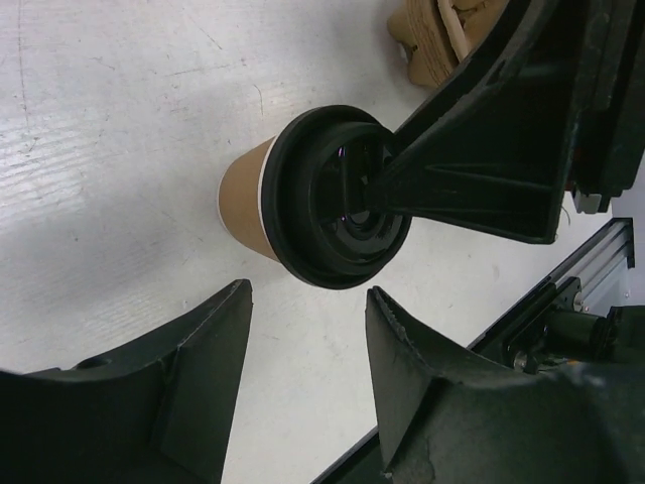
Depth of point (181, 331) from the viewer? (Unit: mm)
94
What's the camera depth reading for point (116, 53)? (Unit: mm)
213
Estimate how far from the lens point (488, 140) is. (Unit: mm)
150
